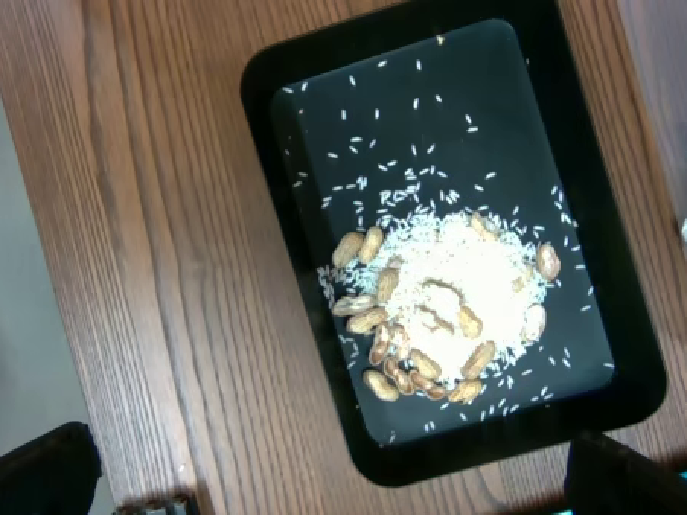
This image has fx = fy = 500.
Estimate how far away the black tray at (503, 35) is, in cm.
29.8
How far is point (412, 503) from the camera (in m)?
0.331
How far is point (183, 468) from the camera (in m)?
0.341
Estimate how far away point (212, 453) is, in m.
0.339
